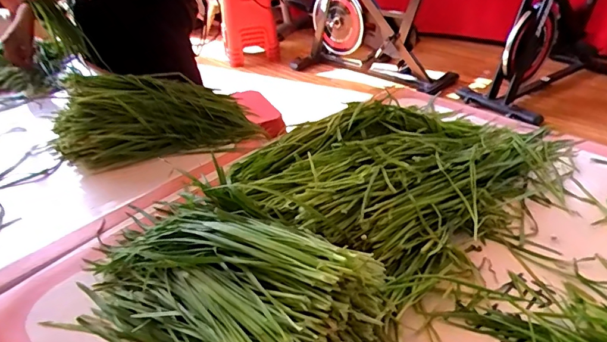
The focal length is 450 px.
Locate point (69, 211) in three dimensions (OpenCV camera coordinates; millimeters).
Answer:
(-348, 60, 672)

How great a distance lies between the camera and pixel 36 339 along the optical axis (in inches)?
18.32

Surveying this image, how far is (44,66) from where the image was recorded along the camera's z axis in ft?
3.497

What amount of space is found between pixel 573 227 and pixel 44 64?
115.4 centimetres

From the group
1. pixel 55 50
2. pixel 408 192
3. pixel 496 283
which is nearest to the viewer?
pixel 496 283

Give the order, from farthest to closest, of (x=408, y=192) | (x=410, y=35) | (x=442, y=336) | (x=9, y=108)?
(x=410, y=35) → (x=9, y=108) → (x=408, y=192) → (x=442, y=336)

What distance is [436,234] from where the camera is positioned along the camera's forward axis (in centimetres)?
51.4

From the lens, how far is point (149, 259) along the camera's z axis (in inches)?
18.79

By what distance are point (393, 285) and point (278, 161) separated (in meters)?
0.243

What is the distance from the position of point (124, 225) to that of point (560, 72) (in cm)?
259.5

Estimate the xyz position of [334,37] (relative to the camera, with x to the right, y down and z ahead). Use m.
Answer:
(0.188, -0.819, 2.774)

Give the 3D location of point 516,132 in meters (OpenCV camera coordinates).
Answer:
(0.349, -0.063, 0.741)

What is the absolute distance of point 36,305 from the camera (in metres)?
0.495

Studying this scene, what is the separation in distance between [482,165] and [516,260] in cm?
14.8

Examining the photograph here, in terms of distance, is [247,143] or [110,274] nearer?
[110,274]

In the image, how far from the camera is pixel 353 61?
2.760 meters

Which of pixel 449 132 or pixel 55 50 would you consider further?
pixel 55 50

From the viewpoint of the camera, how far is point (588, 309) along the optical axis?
434 millimetres

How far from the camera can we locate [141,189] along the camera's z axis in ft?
2.251

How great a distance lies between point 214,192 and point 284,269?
163 millimetres

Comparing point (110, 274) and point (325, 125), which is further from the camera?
point (325, 125)

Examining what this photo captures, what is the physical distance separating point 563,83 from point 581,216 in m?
2.278

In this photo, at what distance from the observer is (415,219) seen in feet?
1.706
